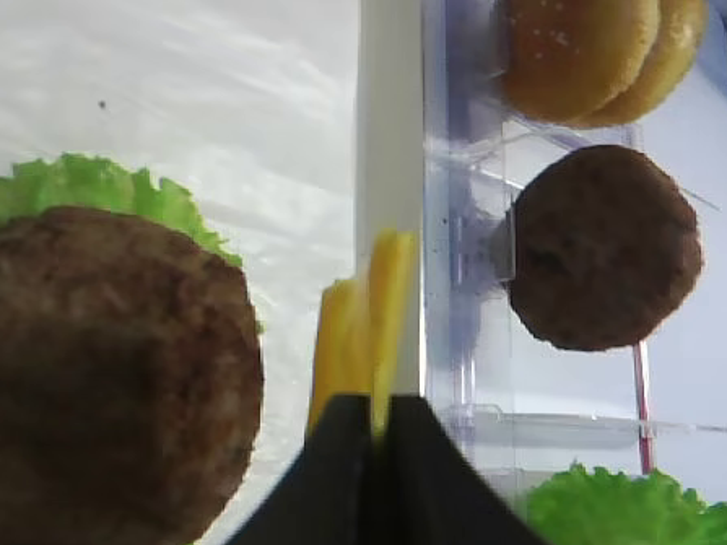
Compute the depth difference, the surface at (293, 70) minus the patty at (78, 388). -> 12.0 cm.
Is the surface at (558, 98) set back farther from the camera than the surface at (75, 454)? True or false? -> True.
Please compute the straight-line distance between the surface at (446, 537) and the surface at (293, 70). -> 25.3 cm.
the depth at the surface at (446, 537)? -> 7.8 cm.
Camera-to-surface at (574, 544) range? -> 30.3 cm.
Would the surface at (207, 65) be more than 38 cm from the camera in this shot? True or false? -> False.
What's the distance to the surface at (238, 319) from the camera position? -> 21.9 cm.
